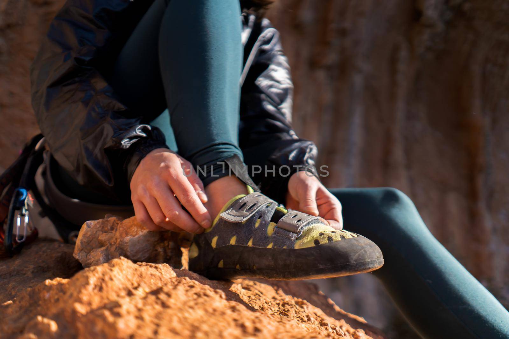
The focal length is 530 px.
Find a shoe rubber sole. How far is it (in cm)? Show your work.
Pixel: (287, 261)
Opposite edges: (189, 262), (381, 258)
Size in pixels = sqrt((381 - 189)**2 + (262 - 258)**2) = 192 px
Physical size ~ 23.3 cm
Distance from the camera = focal length * physical size / size in pixels = 530 * 23.3 / 192 = 64.3 cm
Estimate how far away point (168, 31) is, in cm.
77.8
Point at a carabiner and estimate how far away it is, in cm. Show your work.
Pixel: (25, 224)
Opposite edges: (20, 242), (25, 204)
Size in pixels = sqrt((25 - 20)**2 + (242 - 204)**2) = 38 px
Physical size ~ 6.2 cm
Distance from the camera = focal length * physical size / size in pixels = 530 * 6.2 / 38 = 86.5 cm
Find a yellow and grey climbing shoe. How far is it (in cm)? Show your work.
Pixel: (277, 244)
Opposite edges: (195, 238), (381, 253)
Size in pixels = sqrt((381 - 195)**2 + (253 - 238)**2) = 187 px
Physical size ~ 23.5 cm
Distance from the camera = focal length * physical size / size in pixels = 530 * 23.5 / 187 = 66.6 cm
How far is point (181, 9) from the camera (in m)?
0.77
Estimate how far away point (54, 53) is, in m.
0.82
